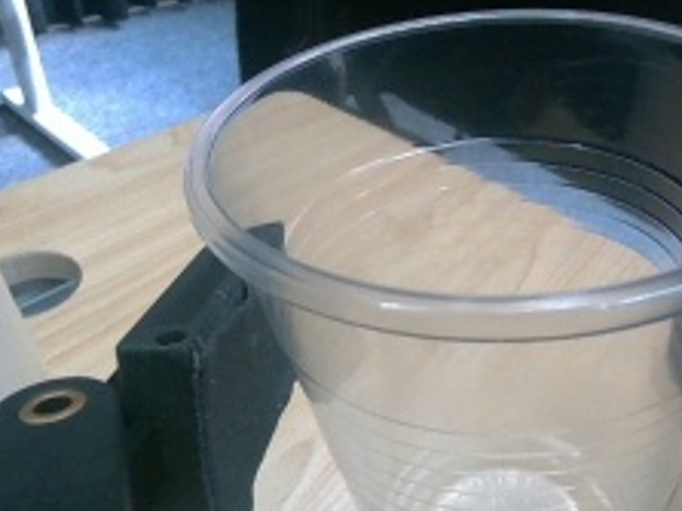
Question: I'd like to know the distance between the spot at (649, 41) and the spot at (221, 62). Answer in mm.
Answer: Around 1971 mm, point to point.

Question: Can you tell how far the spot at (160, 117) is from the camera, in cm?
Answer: It's roughly 168.8 cm from the lens.

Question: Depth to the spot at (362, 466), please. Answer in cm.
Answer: Its depth is about 8.5 cm.

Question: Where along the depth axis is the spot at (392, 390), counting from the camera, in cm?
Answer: Estimated at 6.9 cm.

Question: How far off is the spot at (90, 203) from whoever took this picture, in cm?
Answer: Roughly 39.1 cm from the viewpoint.

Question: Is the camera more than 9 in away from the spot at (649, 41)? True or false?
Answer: False

